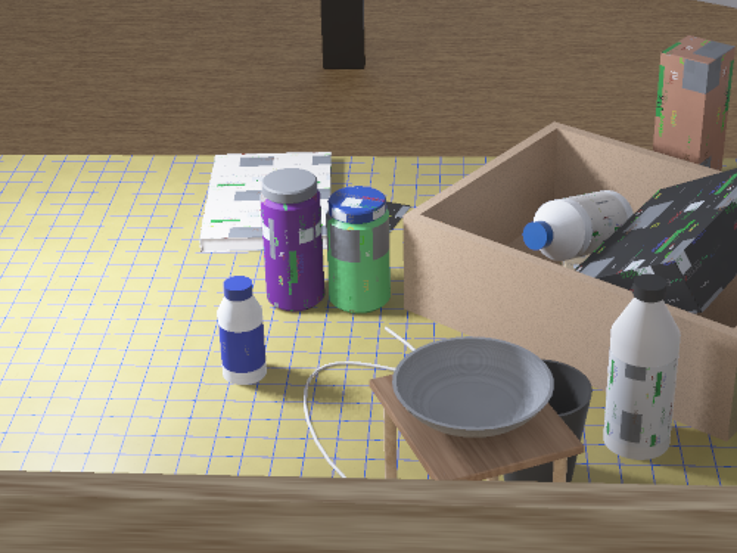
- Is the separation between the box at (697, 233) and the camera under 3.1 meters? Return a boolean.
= true
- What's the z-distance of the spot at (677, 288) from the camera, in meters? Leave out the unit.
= 1.41
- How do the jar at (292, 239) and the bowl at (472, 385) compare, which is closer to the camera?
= bowl
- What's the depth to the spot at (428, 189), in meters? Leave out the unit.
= 1.88
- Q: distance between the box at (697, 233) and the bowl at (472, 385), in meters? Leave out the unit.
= 0.40
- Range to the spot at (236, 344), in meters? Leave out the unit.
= 1.49
